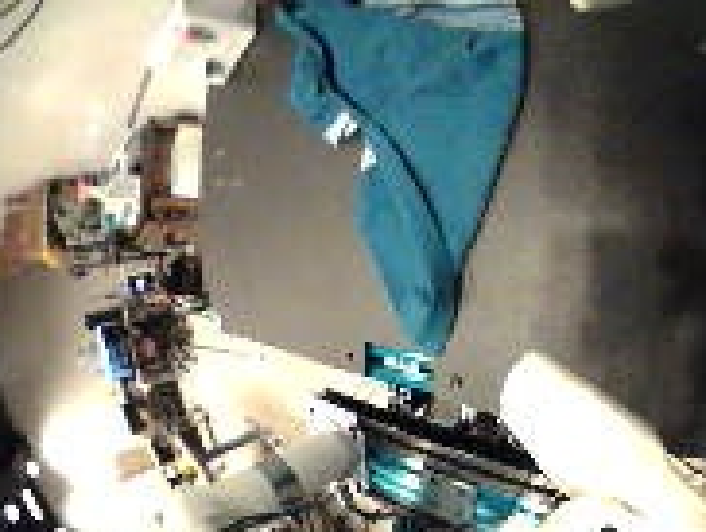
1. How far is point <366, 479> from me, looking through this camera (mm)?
~437 millimeters
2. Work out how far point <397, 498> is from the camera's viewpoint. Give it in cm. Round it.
~39 centimeters
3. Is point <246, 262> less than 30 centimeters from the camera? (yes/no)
No
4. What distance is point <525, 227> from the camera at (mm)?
~205 millimeters
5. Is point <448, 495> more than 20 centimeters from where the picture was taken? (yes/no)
Yes
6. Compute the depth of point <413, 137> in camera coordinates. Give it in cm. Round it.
~27 centimeters
